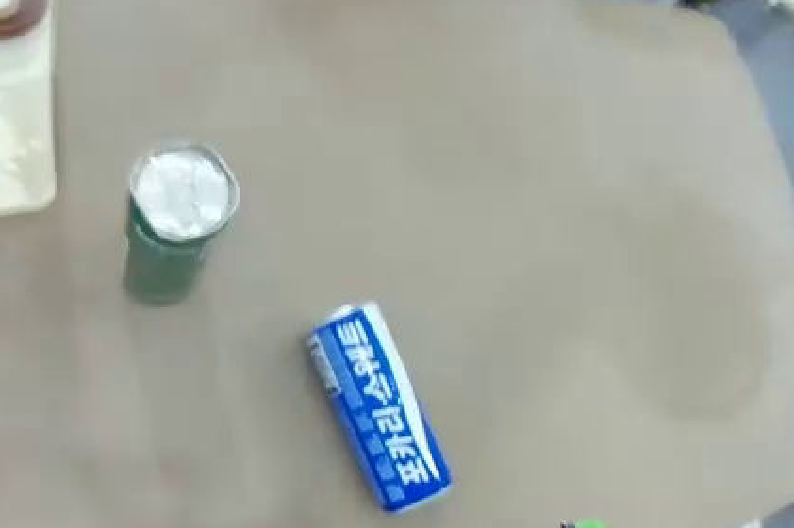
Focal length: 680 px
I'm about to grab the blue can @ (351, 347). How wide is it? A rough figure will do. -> 5cm
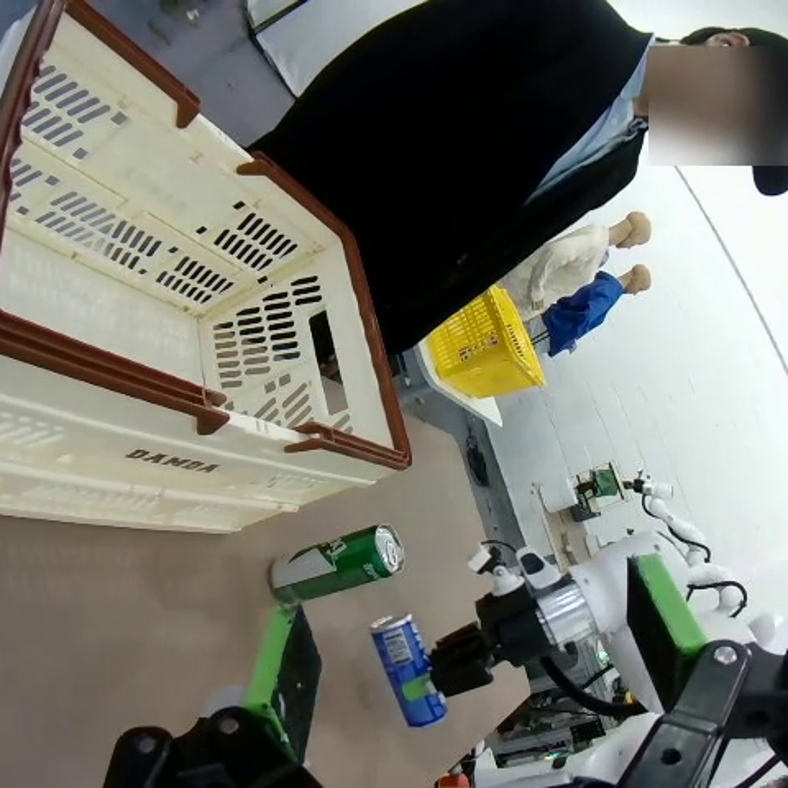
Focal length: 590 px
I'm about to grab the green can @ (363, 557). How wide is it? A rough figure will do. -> 5cm
